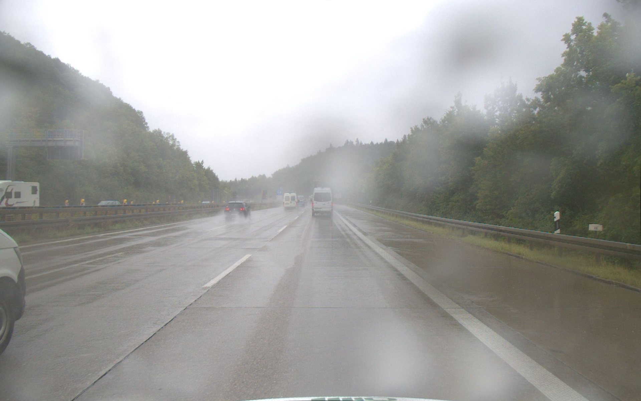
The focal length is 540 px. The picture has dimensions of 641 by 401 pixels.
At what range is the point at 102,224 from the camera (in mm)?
26577

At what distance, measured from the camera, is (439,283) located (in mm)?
10257

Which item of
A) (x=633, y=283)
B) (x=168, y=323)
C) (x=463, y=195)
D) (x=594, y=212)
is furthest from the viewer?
(x=463, y=195)

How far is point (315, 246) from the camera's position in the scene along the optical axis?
49.3 m

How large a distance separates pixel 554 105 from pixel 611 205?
6418 millimetres

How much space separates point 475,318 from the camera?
7.15 meters

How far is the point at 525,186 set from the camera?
1103 inches

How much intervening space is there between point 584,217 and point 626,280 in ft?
40.4

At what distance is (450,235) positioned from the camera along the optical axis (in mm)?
23665

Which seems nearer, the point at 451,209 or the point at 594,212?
the point at 594,212

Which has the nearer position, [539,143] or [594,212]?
[594,212]

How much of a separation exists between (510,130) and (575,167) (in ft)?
39.3

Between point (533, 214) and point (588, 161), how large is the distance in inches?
218

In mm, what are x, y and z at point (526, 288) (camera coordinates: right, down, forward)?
(3575, 1539, 9588)

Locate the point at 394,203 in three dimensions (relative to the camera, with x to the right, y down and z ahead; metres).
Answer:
(9.08, 0.80, 70.88)

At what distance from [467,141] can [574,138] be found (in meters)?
13.8

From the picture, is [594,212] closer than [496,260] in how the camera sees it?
No

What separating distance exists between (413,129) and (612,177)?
5032 centimetres

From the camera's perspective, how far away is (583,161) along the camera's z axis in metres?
22.5

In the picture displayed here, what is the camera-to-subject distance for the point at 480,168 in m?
33.6

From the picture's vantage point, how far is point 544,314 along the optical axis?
7376 mm

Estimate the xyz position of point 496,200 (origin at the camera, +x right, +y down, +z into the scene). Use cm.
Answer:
(985, 19, 3109)

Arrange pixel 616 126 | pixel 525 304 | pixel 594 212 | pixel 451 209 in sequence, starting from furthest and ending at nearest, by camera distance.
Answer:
1. pixel 451 209
2. pixel 594 212
3. pixel 616 126
4. pixel 525 304
